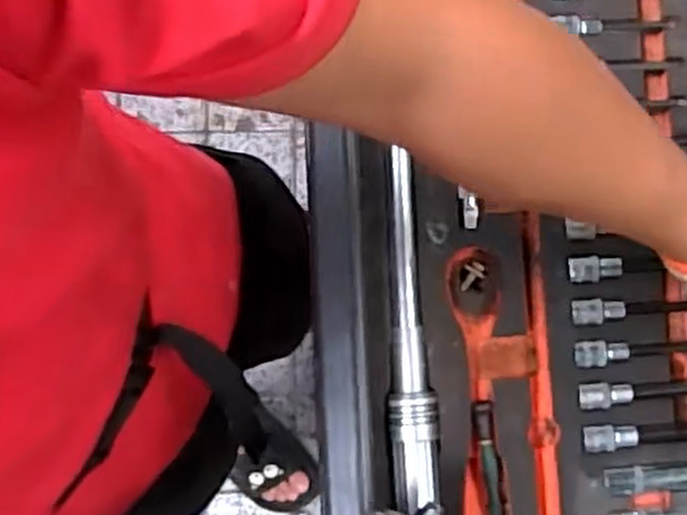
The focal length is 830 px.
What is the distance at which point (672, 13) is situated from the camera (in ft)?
1.99

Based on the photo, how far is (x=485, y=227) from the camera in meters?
0.60

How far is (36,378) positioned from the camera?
1.215ft

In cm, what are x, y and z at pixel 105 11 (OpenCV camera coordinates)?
(-6.1, -6.6, 23.6)

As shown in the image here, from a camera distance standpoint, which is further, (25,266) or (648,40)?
(648,40)

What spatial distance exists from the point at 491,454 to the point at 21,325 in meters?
0.35

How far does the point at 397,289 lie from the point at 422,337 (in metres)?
0.04

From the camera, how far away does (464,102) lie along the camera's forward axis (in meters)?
0.35

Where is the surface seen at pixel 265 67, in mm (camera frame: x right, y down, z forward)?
(-24, -63, 285)

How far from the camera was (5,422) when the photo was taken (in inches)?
14.49

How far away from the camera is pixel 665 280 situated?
584 millimetres

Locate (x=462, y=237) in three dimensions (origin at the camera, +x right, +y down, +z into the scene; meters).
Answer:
(0.088, -0.015, 0.597)

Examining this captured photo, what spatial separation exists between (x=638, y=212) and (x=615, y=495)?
24.3 cm

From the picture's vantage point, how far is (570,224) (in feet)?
1.93

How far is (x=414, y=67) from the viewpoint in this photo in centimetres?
33.1

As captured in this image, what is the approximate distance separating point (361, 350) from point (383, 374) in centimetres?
3.2

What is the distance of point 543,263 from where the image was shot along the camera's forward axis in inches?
23.31

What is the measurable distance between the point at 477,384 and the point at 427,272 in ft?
0.30

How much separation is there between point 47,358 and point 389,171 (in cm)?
28.0
